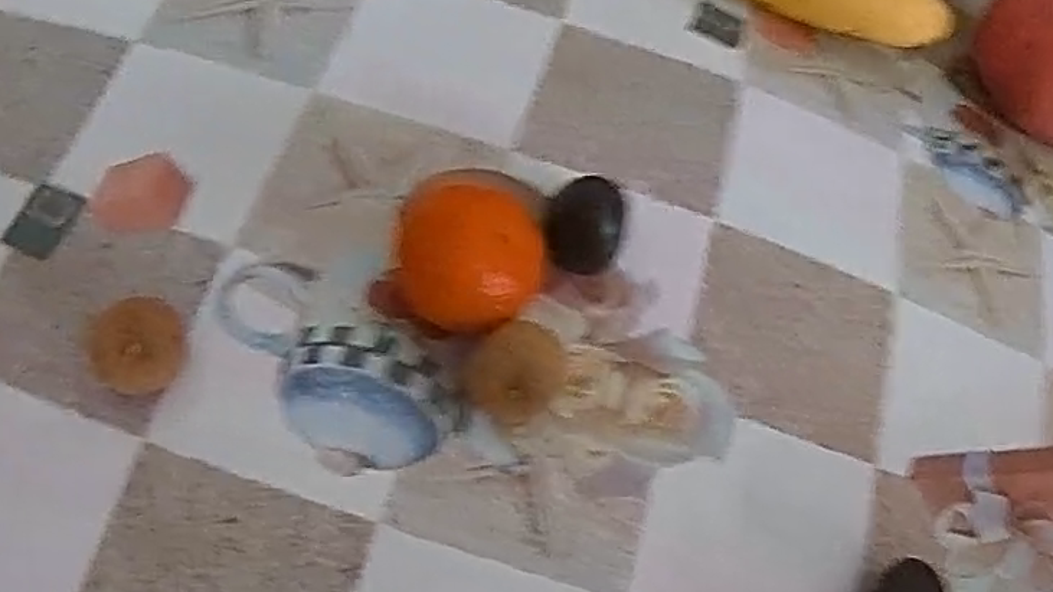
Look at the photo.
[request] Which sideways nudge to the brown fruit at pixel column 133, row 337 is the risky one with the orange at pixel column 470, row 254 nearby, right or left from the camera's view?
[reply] right
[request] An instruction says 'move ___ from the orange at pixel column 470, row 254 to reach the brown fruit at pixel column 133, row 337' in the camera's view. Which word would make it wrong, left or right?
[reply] right
